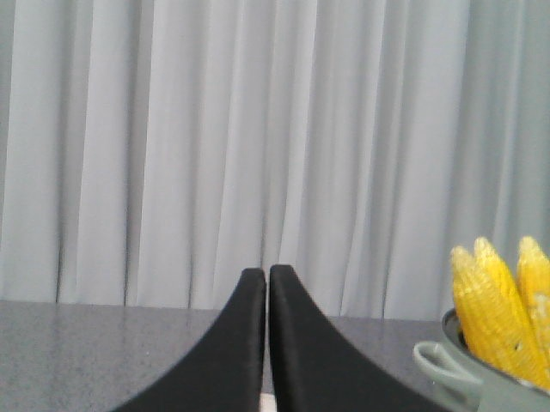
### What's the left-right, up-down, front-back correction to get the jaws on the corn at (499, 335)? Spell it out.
twenty-one centimetres to the right / eighteen centimetres down / nineteen centimetres forward

